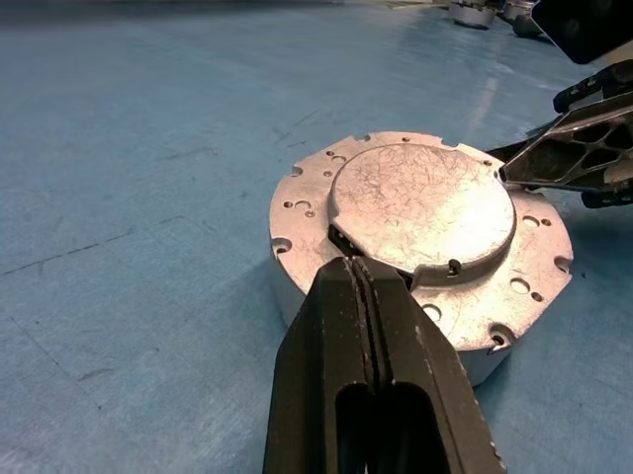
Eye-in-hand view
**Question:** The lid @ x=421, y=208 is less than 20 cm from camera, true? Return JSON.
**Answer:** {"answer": true}

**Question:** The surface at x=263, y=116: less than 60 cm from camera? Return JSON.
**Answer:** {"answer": true}

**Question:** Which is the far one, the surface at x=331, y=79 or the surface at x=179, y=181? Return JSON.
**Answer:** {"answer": "surface at x=331, y=79"}

